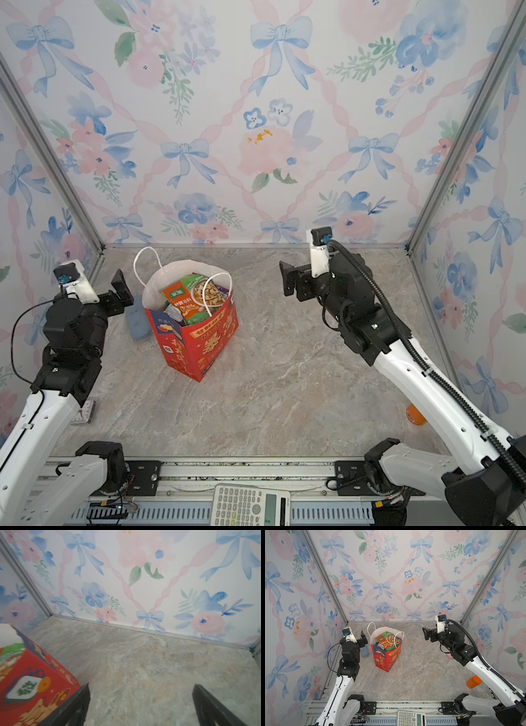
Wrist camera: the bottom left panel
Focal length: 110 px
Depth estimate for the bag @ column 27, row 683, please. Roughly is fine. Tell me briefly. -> Roughly 20 centimetres.
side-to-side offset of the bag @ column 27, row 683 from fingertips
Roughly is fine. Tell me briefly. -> Looks like 20 centimetres left.
